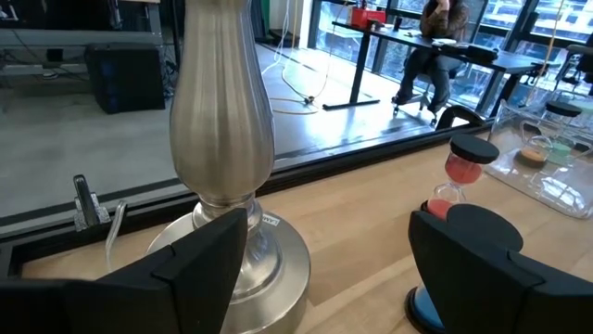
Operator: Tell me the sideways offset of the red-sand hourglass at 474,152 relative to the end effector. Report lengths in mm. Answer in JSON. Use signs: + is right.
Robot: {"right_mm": 158}
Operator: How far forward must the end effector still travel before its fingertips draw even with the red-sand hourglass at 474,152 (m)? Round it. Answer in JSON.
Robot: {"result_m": 0.18}
